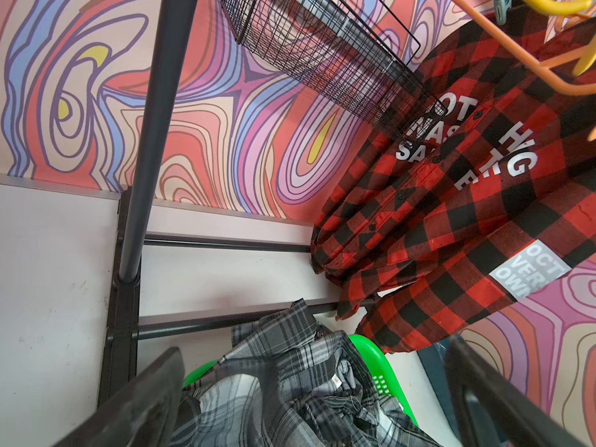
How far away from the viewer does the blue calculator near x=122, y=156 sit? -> This photo doesn't show any blue calculator.
